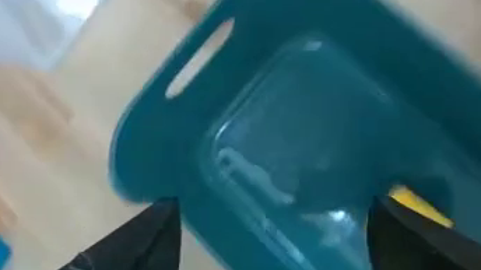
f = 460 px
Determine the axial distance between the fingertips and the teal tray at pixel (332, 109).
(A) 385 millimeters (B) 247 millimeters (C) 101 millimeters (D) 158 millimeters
D

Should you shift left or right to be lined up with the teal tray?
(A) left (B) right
B

